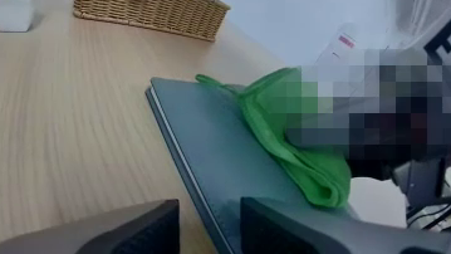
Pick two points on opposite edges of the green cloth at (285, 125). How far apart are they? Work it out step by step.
Real span ≈ 6.9 cm
Endpoints: (263, 146), (318, 96)
Span in pixels = √((318 - 263)² + (146 - 96)²) = 74 px
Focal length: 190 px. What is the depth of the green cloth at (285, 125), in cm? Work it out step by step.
Depth = focal length · real span / span in pixels = 190 · 6.9 / 74 = 17.7 cm
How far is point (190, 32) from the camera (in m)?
0.389
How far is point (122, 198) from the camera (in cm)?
10.1
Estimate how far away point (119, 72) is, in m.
0.196
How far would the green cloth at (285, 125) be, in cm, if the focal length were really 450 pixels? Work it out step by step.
Depth = focal length · real span / span in pixels = 450 · 6.9 / 74 = 42.0 cm
